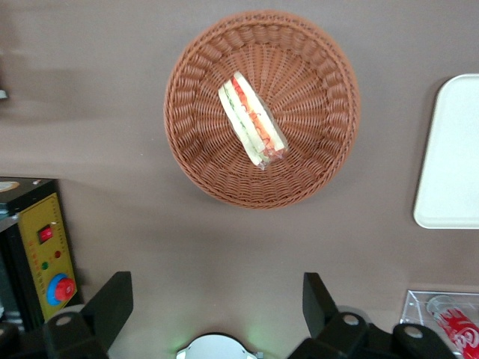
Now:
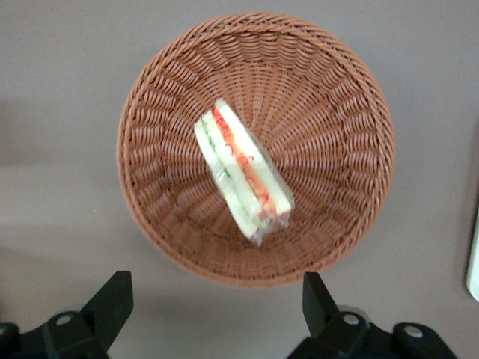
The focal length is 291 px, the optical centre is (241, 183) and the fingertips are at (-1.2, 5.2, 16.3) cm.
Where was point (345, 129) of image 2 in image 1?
[328, 96]
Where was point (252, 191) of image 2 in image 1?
[259, 136]
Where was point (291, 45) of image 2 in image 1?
[289, 34]
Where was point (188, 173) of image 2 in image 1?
[212, 126]
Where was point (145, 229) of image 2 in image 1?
[182, 166]
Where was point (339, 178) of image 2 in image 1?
[322, 132]
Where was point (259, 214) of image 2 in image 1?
[263, 151]
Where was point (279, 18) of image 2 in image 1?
[282, 15]
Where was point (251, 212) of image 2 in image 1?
[258, 149]
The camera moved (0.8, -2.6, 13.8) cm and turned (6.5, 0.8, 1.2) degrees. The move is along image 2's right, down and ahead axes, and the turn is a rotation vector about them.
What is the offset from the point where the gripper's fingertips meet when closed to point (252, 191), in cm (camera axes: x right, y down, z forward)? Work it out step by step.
Same point in image 1: (259, 136)
Lens distortion: small
Without the rotation = (259, 136) rotated by (-6.5, -0.8, -1.2) degrees = (254, 169)
Parallax in y = 169 - 191 = -22 px
Pixels from centre = 169 - 183 = -14 px
Depth = (focal length × move down - pixels from centre × move ahead) / parallax = (291 × (-2.6) - (-14) × 13.8) / (-22) = (-756.6 - (-193.2)) / (-22) = -563.4 / (-22) = 25.6 cm
Right of the camera = (x - centre x) × depth / focal length = (252 - 241) × 25.6 / 291 = 1.0 cm
Down from the camera = (y - centre y) × depth / focal length = (191 - 183) × 25.6 / 291 = 0.7 cm
Offset = (right, down, depth) - fingertips = (1.0, 0.7, 25.6) - (-1.2, 5.2, 16.3) = (2.2, -4.5, 9.3) cm
Would closing now pinch that exact spot? no
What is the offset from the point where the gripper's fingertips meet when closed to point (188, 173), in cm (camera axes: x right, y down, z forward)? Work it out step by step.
Same point in image 1: (212, 126)
Lens distortion: small
Without the rotation = (212, 126) rotated by (-6.5, -0.8, -1.2) degrees = (208, 160)
Parallax in x = 208 - 188 = 20 px
Pixels from centre = 208 - 241 = -33 px
Depth = (focal length × move right - pixels from centre × move ahead) / parallax = (291 × 0.8 - (-33) × 13.8) / 20 = (232.8 - (-455.4)) / 20 = 688.2 / 20 = 34.4 cm
Right of the camera = (x - centre x) × depth / focal length = (188 - 241) × 34.4 / 291 = -6.3 cm
Down from the camera = (y - centre y) × depth / focal length = (173 - 183) × 34.4 / 291 = -1.2 cm
Offset = (right, down, depth) - fingertips = (-6.3, -1.2, 34.4) - (-1.2, 5.2, 16.3) = (-5.1, -6.4, 18.1) cm
Would closing now pinch that exact spot? no
